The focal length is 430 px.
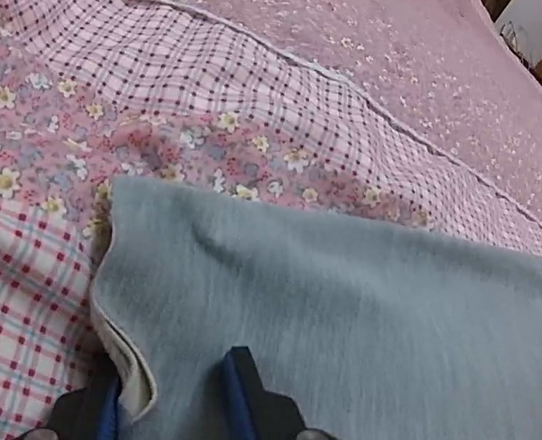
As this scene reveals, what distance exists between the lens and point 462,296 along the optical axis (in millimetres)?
157

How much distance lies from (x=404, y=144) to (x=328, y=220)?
120 millimetres

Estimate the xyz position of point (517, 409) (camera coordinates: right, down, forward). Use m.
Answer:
(0.102, 0.069, 0.138)

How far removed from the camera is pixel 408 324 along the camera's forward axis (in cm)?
13.4

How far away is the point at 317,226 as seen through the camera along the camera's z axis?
0.453 ft

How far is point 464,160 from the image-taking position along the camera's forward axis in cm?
28.2

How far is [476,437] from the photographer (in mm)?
122

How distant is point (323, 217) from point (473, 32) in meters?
1.132

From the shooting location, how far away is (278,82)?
20.0 centimetres

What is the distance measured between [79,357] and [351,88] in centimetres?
20.8

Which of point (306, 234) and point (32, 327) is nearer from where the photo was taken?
point (32, 327)

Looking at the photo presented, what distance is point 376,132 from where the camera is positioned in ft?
0.739

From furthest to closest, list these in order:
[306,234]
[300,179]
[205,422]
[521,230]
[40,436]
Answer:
1. [521,230]
2. [300,179]
3. [306,234]
4. [205,422]
5. [40,436]

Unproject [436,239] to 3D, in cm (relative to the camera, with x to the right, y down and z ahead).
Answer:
(6.9, 0.7, 16.9)

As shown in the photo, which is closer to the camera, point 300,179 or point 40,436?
point 40,436

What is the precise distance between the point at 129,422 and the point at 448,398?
0.100 meters

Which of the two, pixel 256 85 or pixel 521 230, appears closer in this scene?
pixel 256 85

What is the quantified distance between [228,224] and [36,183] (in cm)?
5.3

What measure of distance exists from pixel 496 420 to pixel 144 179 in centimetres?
14.7

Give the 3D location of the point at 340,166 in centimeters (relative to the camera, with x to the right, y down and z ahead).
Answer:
(3.0, -2.2, 18.0)

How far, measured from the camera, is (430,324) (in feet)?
0.457

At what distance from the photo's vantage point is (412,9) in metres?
0.652

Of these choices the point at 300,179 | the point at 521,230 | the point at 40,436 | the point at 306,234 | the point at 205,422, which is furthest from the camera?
the point at 521,230
